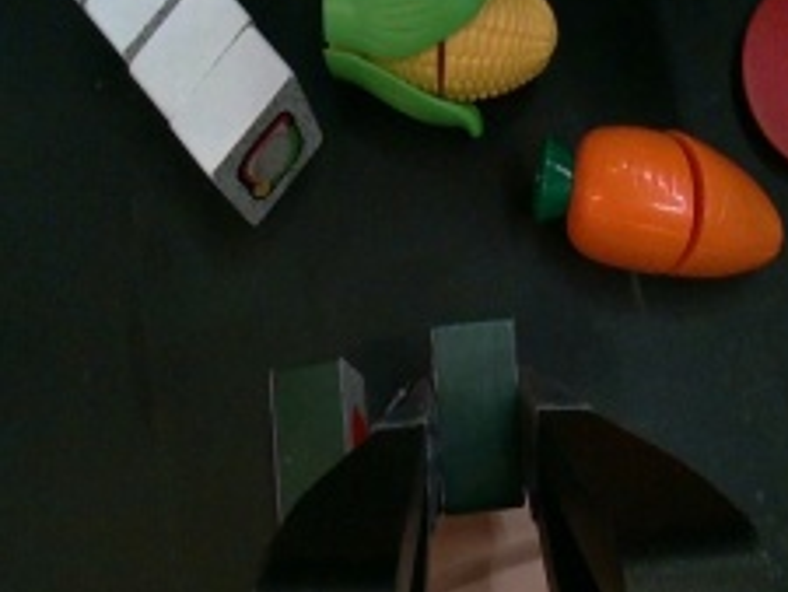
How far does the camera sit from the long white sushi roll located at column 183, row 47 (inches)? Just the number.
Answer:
6.7
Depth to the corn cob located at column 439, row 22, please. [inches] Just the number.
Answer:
6.8
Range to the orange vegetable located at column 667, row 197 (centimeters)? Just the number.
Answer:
17.1
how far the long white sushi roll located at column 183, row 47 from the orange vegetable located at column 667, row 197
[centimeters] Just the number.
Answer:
15.4
